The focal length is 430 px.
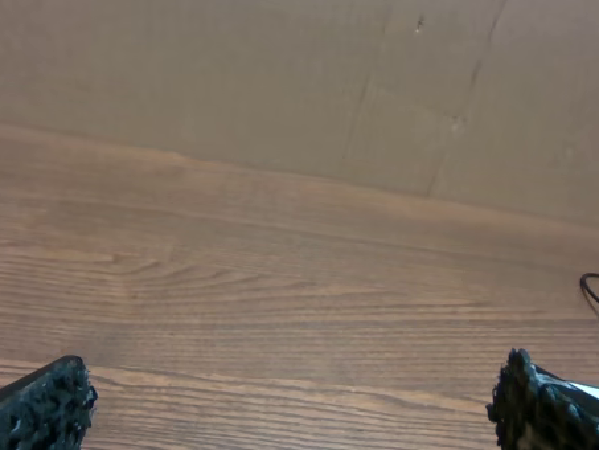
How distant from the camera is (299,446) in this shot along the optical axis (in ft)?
0.867

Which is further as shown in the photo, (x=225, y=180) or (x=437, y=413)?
(x=225, y=180)

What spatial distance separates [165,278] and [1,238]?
5.70 inches

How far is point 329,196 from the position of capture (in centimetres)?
57.8

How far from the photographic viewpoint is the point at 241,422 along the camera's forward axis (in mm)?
270

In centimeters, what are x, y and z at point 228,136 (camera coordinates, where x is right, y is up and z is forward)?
(-9.5, 11.6, 57.1)

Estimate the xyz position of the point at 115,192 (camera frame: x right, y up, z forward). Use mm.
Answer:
(-200, 35, 467)

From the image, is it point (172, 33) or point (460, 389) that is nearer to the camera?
point (460, 389)

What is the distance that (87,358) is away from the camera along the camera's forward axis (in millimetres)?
285

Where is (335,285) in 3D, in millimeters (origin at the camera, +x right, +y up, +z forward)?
(34, -58, 413)

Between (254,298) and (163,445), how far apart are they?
14.5cm

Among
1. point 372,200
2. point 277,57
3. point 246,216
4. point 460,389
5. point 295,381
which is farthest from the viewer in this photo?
point 372,200

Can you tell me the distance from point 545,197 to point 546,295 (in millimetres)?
255

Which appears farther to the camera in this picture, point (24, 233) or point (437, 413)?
point (24, 233)

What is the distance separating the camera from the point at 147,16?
0.490 m

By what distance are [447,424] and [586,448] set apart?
0.861ft

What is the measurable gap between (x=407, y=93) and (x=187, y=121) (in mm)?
292

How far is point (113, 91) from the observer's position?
20.68 inches

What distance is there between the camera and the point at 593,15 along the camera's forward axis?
21.59 inches

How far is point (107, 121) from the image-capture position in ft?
1.776

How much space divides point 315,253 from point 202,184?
17.2 cm

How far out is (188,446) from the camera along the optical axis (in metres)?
0.250

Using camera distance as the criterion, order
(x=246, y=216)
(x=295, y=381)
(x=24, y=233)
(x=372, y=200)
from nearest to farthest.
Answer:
1. (x=295, y=381)
2. (x=24, y=233)
3. (x=246, y=216)
4. (x=372, y=200)
